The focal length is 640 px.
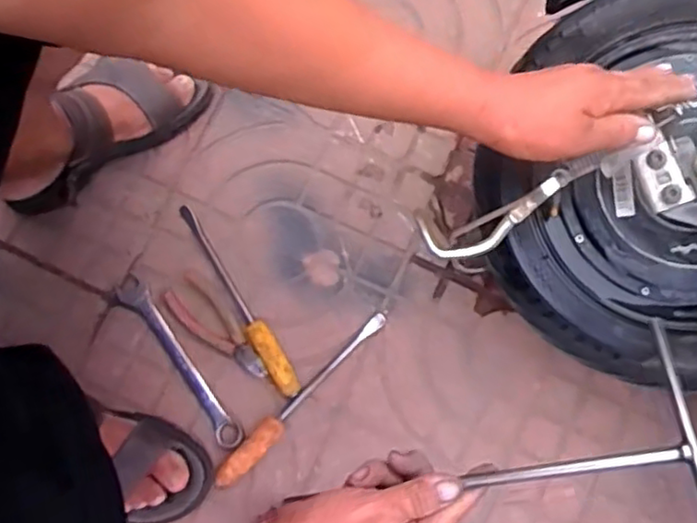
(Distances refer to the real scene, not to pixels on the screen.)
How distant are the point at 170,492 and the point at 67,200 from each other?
360mm

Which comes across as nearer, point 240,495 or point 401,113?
point 401,113

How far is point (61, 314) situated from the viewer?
0.789 metres

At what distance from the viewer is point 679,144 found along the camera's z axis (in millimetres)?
501

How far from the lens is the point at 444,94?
430 mm

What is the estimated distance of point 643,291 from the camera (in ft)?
1.838

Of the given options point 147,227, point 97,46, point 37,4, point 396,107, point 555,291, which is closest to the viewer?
point 37,4

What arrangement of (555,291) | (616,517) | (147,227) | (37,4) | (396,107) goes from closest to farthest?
(37,4) < (396,107) < (555,291) < (616,517) < (147,227)

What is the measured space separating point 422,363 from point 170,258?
0.328 m

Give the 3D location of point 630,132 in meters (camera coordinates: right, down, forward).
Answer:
(0.207, -0.095, 0.467)

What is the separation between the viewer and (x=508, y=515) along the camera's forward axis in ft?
2.333

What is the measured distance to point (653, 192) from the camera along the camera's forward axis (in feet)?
1.657

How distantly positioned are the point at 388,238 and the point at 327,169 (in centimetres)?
11.6

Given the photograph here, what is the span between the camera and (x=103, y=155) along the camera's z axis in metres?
0.760

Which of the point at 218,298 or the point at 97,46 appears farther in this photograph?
the point at 218,298

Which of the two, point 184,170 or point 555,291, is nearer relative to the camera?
point 555,291

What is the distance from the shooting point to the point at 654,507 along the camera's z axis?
69.8 centimetres

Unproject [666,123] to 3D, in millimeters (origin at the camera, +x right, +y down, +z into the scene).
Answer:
(242, -106, 483)

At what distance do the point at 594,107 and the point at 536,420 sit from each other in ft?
1.270

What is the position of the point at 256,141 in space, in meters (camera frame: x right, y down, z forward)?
(-0.114, -0.149, 0.803)

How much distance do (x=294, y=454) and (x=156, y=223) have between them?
32.3 centimetres

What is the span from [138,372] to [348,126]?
388 millimetres

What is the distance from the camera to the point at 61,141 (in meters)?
0.697
